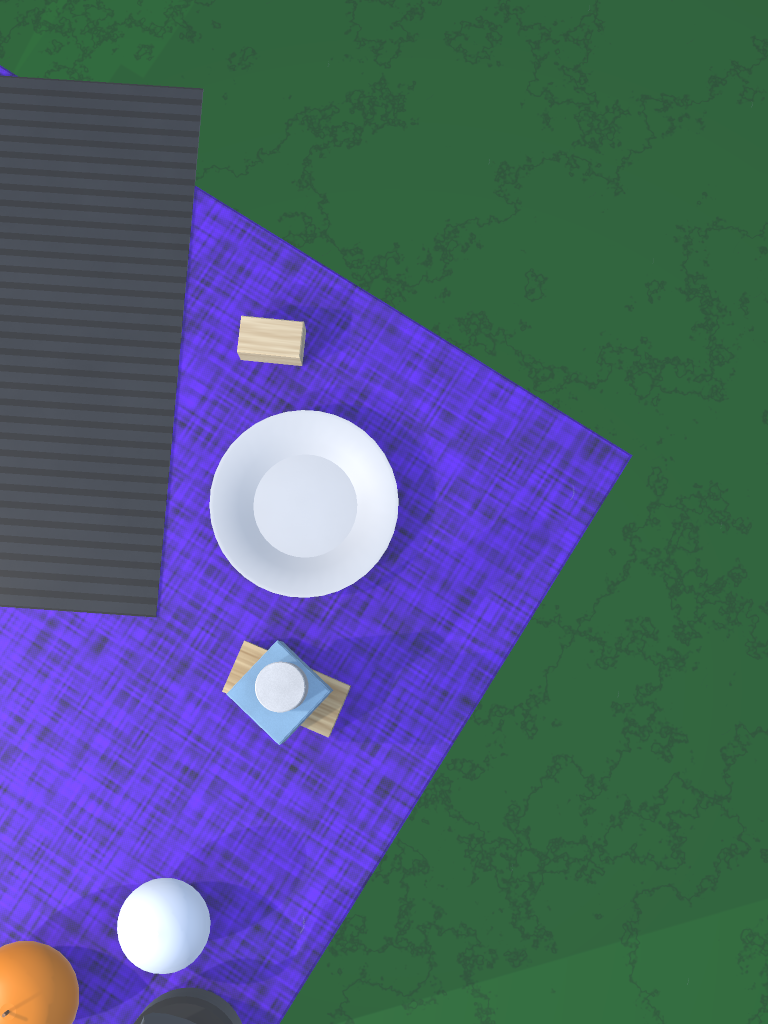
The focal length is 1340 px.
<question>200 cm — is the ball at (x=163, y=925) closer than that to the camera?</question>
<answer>Yes</answer>
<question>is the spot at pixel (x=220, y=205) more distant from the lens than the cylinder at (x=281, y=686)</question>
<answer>Yes</answer>
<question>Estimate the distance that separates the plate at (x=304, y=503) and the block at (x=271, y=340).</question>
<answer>Somewhere around 12.8 cm.</answer>
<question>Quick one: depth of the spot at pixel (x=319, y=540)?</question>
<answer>That's 103.4 cm.</answer>
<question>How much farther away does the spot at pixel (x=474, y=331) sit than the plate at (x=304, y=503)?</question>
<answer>Around 88.7 cm deeper.</answer>
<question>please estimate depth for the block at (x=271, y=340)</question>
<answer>Depth: 102.8 cm.</answer>
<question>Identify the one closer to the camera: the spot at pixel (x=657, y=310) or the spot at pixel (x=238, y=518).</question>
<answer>That's the spot at pixel (x=238, y=518).</answer>
